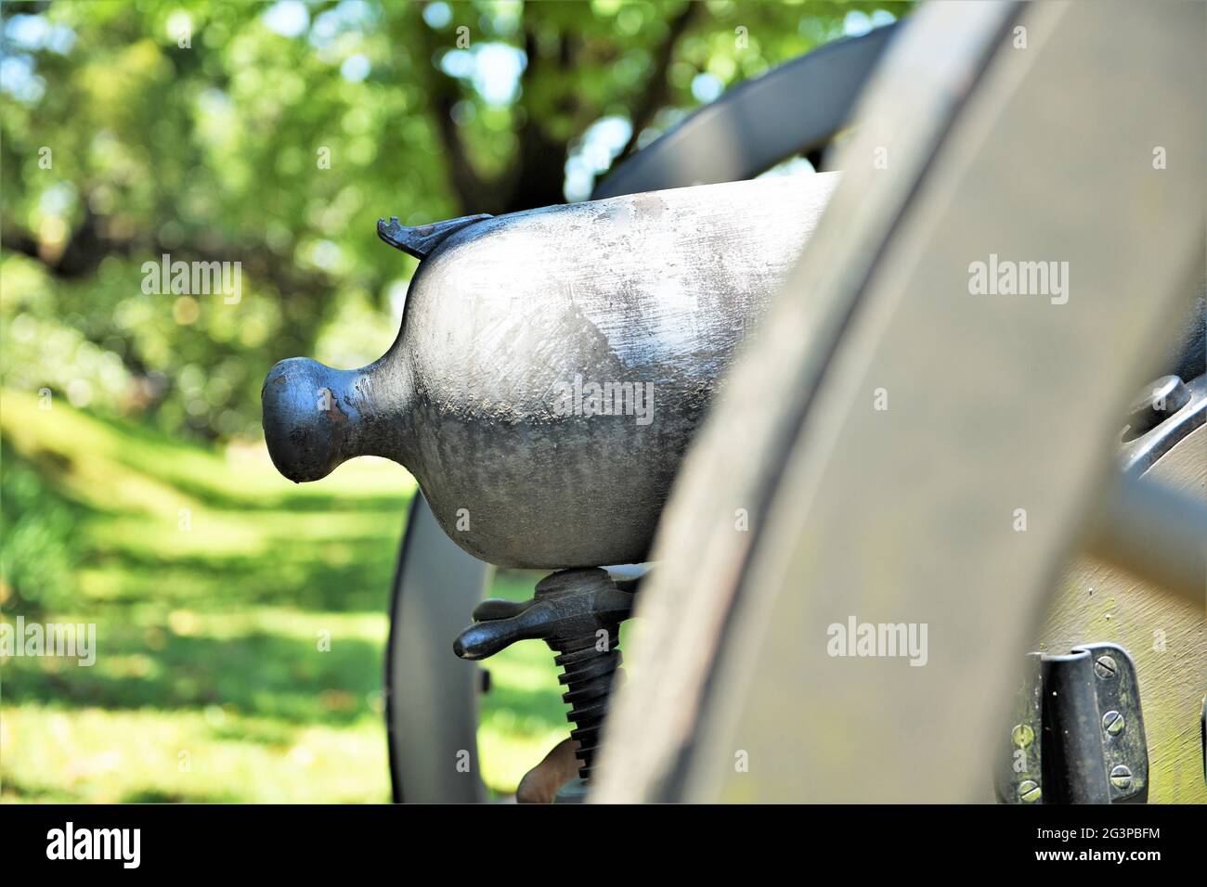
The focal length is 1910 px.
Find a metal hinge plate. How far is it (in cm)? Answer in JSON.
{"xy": [1077, 731], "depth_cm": 119.5}
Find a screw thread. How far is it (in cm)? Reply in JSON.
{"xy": [588, 688], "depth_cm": 140.5}
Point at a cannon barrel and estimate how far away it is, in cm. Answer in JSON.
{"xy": [551, 361], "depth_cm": 124.6}
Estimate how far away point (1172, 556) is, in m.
0.88
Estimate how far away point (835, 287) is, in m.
0.77
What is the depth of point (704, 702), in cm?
76.4
